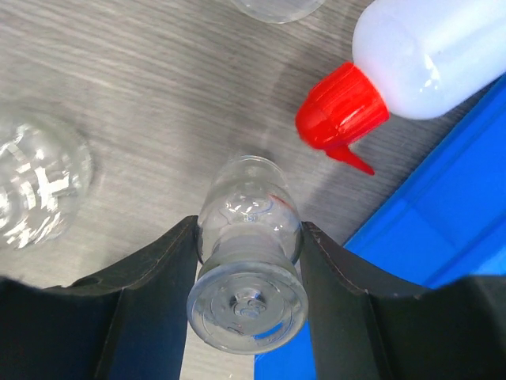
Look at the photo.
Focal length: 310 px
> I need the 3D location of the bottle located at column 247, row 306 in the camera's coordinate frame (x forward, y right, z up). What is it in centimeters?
9.8, -0.2, -3.7
